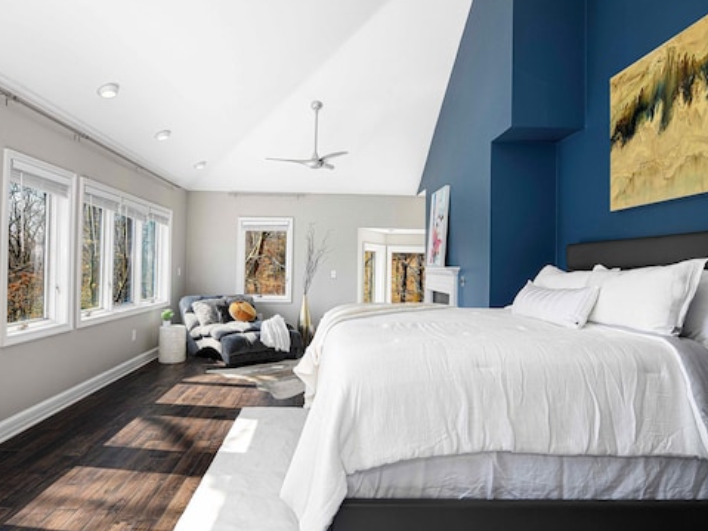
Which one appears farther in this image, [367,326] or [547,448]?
[367,326]

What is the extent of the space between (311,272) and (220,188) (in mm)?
1875

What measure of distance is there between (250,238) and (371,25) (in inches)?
147

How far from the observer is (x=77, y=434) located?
3.08m

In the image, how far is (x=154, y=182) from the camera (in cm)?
566

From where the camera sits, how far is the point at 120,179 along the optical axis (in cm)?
472

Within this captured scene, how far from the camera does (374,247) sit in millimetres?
7425

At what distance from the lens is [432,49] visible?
4.77 m

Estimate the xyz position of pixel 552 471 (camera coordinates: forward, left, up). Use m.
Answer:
(1.69, -0.72, -0.75)

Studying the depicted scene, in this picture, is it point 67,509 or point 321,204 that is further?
point 321,204

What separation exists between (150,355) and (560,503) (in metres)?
4.99

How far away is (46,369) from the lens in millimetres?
3450

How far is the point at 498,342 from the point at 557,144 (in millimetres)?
2541

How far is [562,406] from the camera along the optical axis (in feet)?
5.43

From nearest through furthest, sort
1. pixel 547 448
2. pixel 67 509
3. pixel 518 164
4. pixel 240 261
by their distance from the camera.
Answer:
1. pixel 547 448
2. pixel 67 509
3. pixel 518 164
4. pixel 240 261

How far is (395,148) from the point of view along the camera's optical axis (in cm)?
624

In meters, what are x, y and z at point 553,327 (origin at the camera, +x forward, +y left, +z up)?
(2.26, -0.97, -0.30)

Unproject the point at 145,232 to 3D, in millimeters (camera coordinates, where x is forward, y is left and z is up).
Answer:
(5659, 2640, 412)

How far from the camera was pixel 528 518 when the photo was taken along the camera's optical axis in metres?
1.65

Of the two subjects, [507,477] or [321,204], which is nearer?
[507,477]

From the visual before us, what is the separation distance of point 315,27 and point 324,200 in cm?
333

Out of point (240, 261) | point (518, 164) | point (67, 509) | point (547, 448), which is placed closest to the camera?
point (547, 448)

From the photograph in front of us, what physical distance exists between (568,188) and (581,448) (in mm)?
2458
